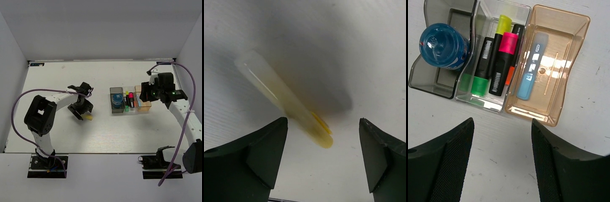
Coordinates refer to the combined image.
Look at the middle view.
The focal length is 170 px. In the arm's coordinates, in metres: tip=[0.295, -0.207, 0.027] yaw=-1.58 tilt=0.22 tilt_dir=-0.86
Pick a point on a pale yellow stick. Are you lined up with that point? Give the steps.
Pale yellow stick: at (281, 94)
Spot straight below the gripper: (320, 108)
Gap right in the picture ≈ -0.030 m
Gap up in the picture ≈ 0.033 m
Picture right, in the arm's axes = (cos(yaw), sin(yaw)) = (cos(-1.58), sin(-1.58)) = (-0.009, -1.000)
Picture up, in the arm's axes = (-sin(yaw), cos(yaw)) = (1.000, -0.009)
Move = gap right * picture right + gap up * picture up = -0.030 * (-0.009, -1.000) + 0.033 * (1.000, -0.009) = (0.033, 0.030) m
New position = tip + move = (0.295, -0.207) + (0.033, 0.030) = (0.328, -0.177) m
Length of the move = sqrt(0.033^2 + 0.030^2) = 0.045 m
Lined up (within 0.02 m)? 0.045 >= 0.02, so no
